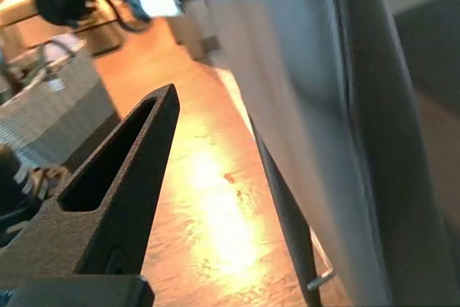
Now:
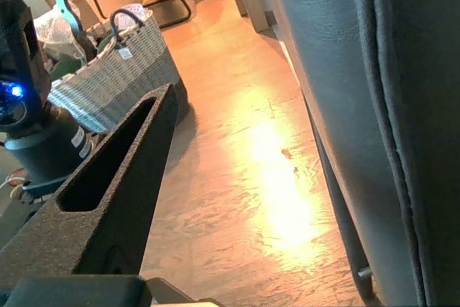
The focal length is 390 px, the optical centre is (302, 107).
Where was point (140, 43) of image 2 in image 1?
[72, 74]
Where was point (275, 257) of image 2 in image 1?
[222, 280]
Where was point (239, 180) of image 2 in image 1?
[181, 208]
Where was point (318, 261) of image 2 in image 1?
[266, 280]
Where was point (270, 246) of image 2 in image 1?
[217, 270]
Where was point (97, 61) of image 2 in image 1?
[24, 94]
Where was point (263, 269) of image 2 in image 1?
[212, 294]
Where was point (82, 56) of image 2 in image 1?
[6, 89]
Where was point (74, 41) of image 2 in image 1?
out of view
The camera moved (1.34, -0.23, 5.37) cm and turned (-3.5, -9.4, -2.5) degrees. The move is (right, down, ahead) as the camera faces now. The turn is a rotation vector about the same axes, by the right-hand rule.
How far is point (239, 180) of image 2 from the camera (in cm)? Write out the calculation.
Match in image 1: (181, 208)
Lens distortion: small
Corrected for the turn = (181, 208) rotated by (3.5, 9.4, 2.5) degrees = (246, 176)
Disparity in x = 246 - 239 = 7 px, too small to triangulate
Estimated depth ≈ 109.7 cm
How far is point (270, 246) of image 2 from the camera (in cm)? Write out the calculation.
Match in image 1: (217, 270)
Lens distortion: small
Corrected for the turn = (217, 270) rotated by (3.5, 9.4, 2.5) degrees = (277, 237)
Disparity in y = 237 - 246 = -9 px, too small to triangulate
Estimated depth ≈ 89.7 cm
